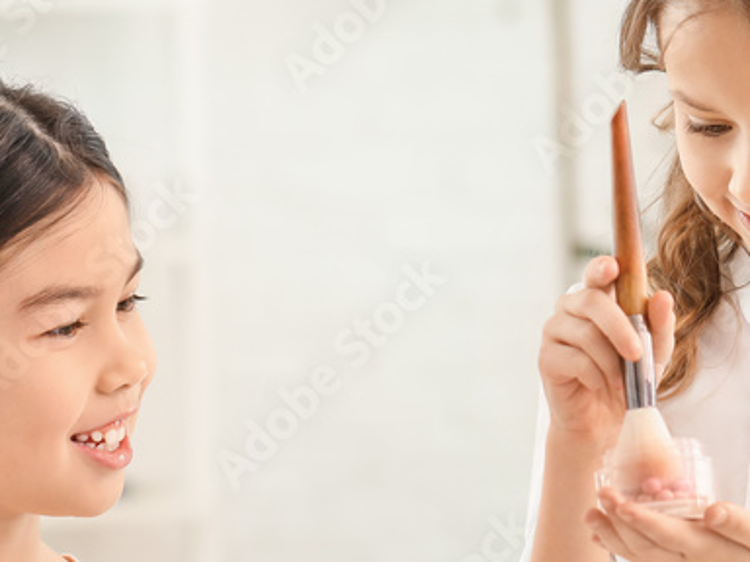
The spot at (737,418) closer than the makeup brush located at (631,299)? Nope
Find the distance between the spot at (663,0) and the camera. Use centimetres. Around 163 cm
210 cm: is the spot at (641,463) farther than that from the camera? Nope
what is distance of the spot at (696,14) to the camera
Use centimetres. Around 159 cm
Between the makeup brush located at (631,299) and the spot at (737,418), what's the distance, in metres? Around 0.27 m
